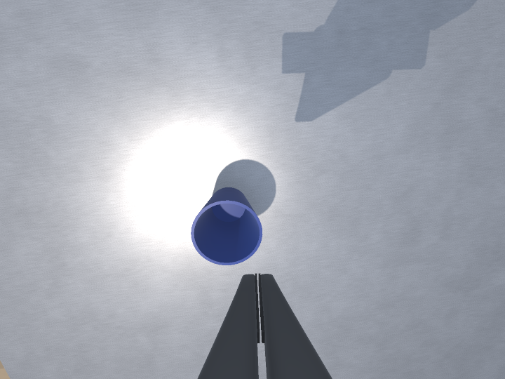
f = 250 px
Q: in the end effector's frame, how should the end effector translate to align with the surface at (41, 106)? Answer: Left: 233 mm and up: 95 mm.
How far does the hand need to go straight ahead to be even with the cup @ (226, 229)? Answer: Approx. 180 mm.
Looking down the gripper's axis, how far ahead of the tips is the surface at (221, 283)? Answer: Approx. 204 mm.
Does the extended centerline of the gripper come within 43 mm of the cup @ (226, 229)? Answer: No.
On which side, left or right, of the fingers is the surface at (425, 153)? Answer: Right.
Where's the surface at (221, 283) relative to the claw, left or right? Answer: Left.
